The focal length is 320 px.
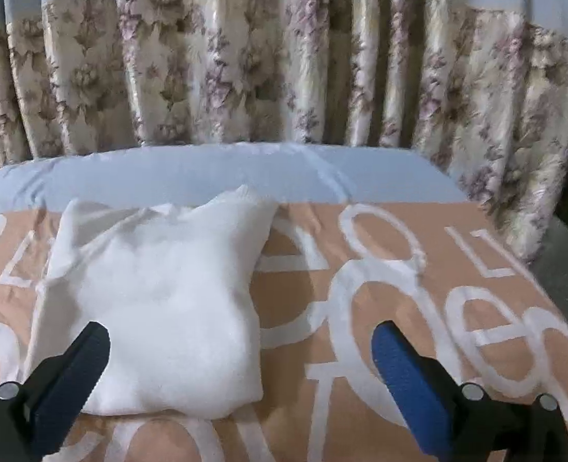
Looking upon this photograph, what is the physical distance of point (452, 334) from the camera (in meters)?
0.269

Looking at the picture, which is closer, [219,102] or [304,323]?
[304,323]

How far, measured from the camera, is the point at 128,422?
180 millimetres

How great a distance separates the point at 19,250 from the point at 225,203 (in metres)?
0.294

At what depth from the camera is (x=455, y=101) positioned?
735 mm

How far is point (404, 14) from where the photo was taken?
0.587 m

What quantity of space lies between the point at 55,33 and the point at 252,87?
53.6 centimetres

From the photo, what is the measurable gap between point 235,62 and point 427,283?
607 mm

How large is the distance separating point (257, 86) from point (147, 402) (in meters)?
0.760

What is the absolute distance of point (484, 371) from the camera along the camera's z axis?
230 millimetres

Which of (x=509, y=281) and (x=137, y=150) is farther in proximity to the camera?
(x=137, y=150)

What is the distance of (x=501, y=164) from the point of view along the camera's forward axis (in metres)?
0.657

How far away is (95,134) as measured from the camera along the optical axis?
749 millimetres

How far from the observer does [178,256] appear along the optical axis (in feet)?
0.820

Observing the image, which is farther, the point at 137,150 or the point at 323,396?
the point at 137,150

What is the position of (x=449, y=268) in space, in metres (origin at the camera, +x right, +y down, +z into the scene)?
(0.203, 0.043, 0.351)

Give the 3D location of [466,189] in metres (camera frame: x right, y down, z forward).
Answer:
(0.514, -0.115, 0.783)
